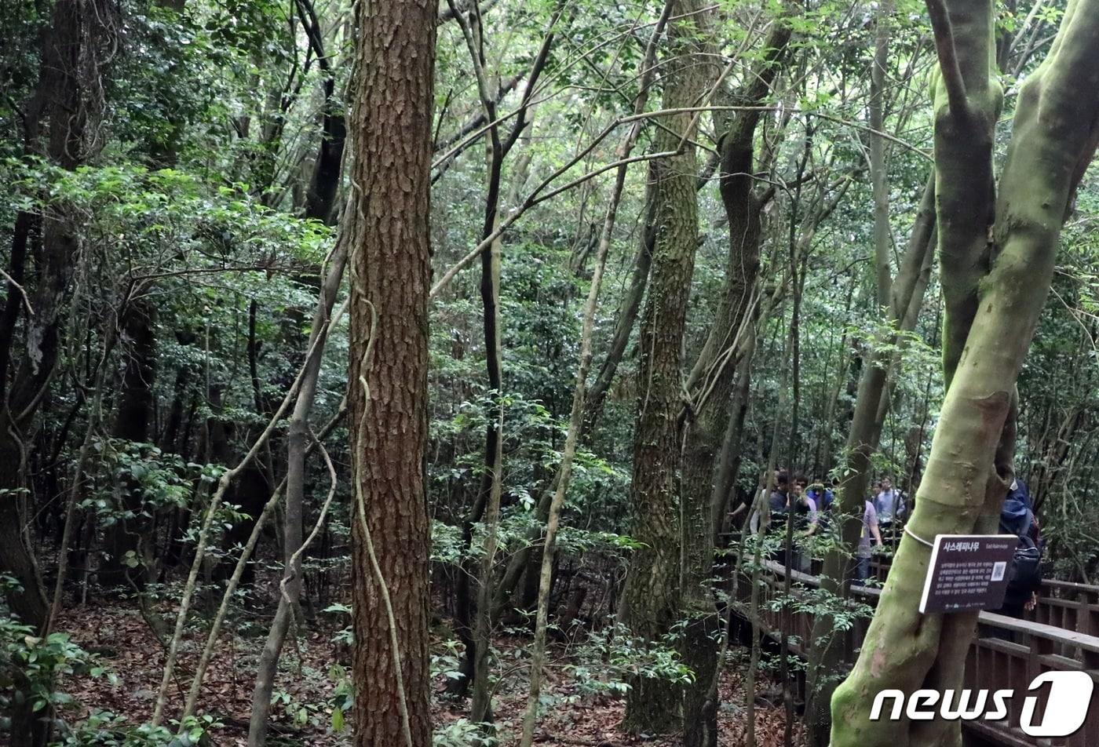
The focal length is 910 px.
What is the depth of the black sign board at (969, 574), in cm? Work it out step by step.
Edges: (918, 611), (1017, 538)
Actual size: about 44.4 cm
Apparent size = sqrt((1017 - 918)^2 + (611 - 538)^2) = 123 px
Distance from the camera = focal length * actual size / apparent size = 910 * 44.4 / 123 = 328.5 cm
